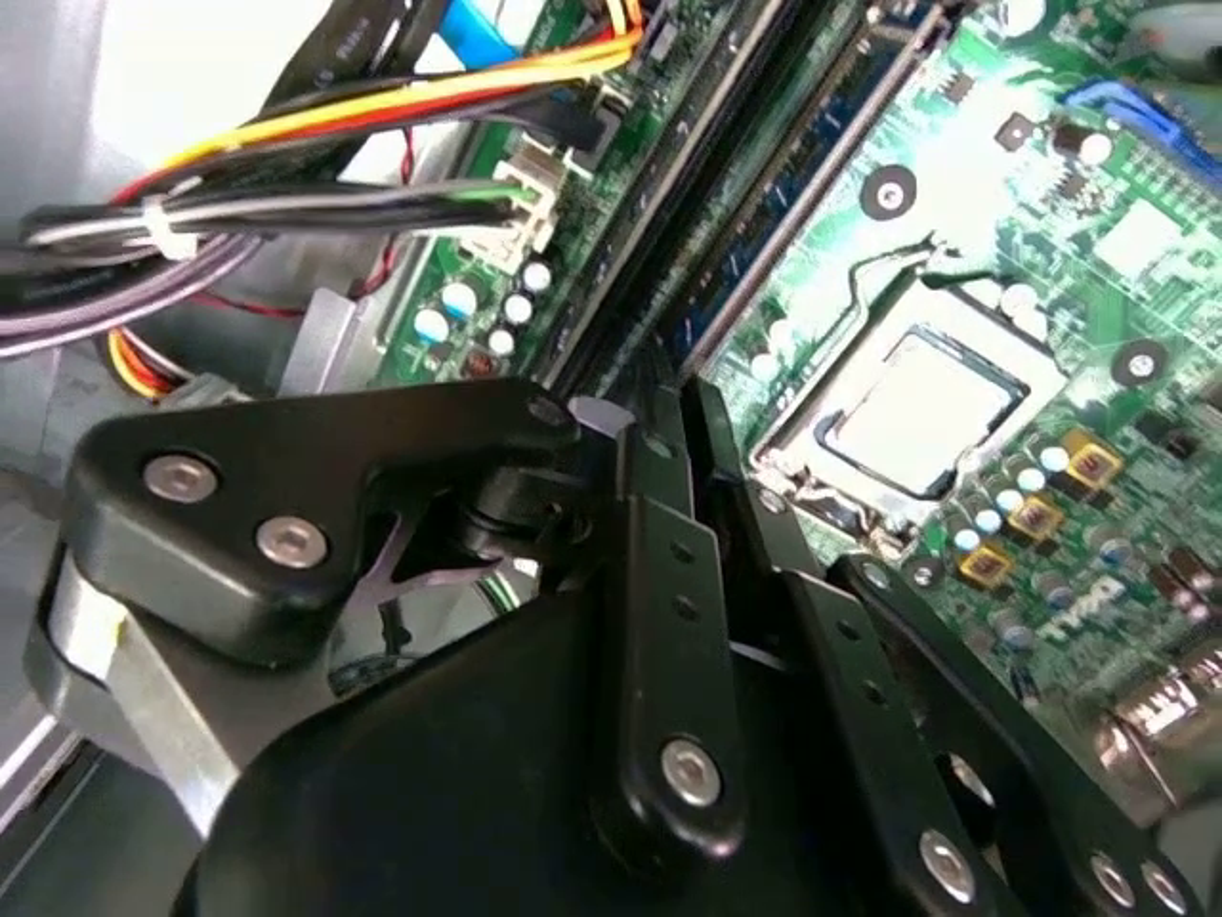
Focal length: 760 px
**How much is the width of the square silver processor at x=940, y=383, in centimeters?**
5.5 cm

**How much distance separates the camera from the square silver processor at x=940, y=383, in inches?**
6.9 in

